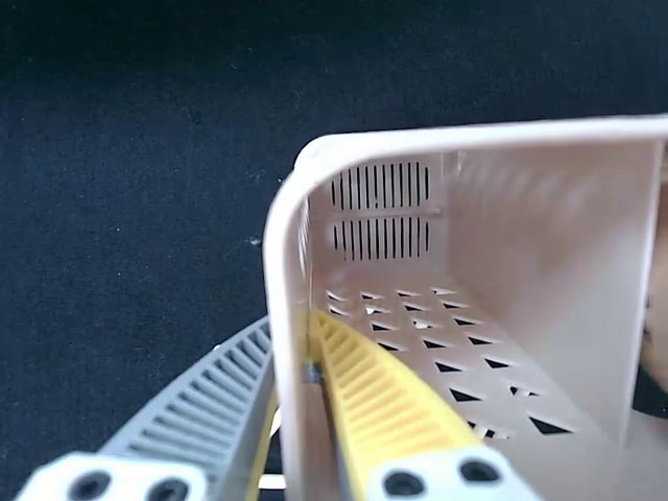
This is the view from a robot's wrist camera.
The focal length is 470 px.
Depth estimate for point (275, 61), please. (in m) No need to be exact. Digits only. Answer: 0.28
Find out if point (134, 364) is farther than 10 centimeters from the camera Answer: yes
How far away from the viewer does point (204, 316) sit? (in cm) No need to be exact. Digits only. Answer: 30
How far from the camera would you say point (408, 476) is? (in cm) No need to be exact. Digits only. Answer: 7
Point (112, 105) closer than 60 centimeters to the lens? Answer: yes
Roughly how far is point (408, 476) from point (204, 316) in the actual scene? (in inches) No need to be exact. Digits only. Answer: 9
